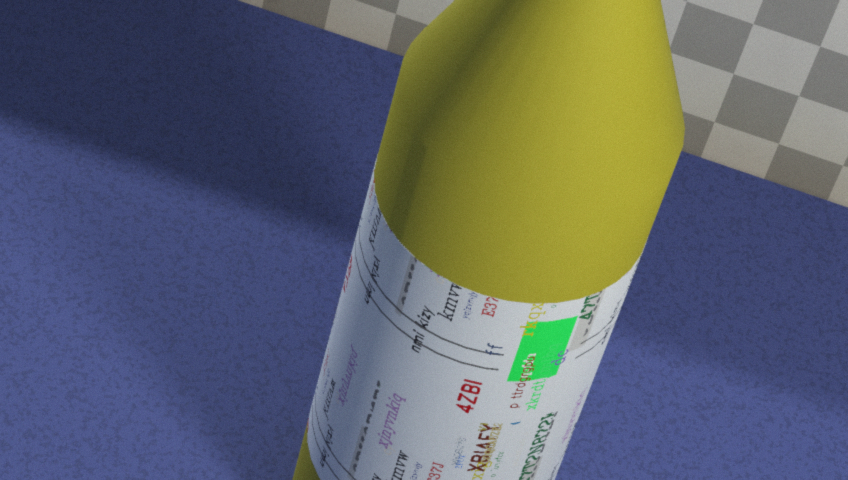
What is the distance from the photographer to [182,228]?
2.821 ft

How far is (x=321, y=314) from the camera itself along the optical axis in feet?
2.776

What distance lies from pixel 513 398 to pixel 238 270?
7.28 inches

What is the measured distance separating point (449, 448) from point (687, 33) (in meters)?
0.278

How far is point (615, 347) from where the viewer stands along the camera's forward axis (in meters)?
0.862

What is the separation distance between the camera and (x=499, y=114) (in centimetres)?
62.9

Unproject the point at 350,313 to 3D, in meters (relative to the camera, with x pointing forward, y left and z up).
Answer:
(0.706, 0.020, -0.020)

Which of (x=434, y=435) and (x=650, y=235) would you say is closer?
(x=434, y=435)

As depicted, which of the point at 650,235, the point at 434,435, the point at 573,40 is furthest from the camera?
the point at 650,235

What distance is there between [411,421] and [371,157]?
0.213 meters

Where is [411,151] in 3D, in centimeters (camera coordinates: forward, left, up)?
(64.9, 0.3, 2.3)

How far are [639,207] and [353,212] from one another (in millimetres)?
244

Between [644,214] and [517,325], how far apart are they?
0.045 meters

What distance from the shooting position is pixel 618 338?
0.865 meters

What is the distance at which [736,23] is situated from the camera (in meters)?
0.924

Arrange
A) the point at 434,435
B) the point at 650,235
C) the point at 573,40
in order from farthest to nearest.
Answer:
the point at 650,235 → the point at 434,435 → the point at 573,40

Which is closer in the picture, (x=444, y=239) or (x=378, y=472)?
(x=444, y=239)

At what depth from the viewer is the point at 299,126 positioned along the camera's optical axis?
0.903 m

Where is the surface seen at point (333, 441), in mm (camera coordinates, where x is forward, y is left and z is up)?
(735, 26, -58)

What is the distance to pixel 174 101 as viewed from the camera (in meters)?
0.900

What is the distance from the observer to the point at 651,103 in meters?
0.636

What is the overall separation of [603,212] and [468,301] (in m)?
0.047
